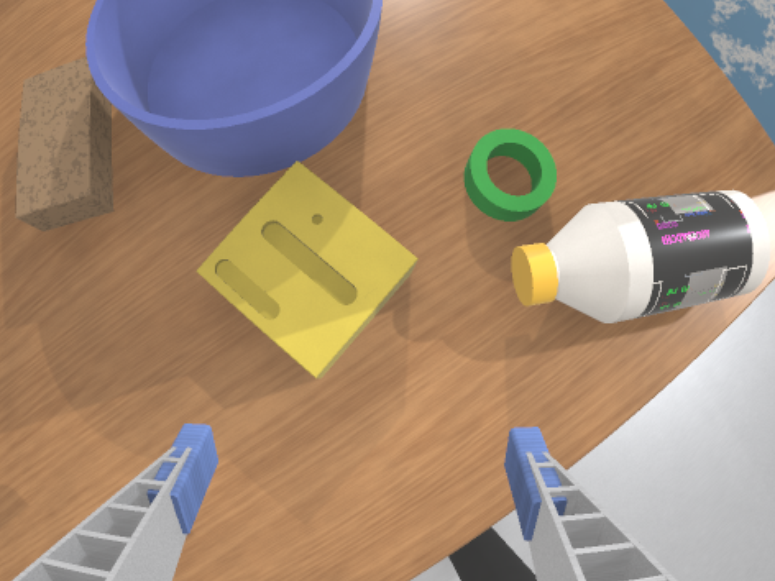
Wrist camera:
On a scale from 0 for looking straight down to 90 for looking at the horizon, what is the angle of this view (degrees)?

10°.

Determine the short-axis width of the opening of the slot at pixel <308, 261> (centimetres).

1.1 centimeters.

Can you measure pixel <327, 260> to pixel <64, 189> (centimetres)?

15.6 centimeters.

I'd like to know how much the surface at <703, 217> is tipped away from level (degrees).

21°.

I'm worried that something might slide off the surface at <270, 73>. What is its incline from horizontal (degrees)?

0°.

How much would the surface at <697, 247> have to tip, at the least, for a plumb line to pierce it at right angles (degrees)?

7°.

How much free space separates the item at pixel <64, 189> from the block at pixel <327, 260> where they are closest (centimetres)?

8.1 centimeters.

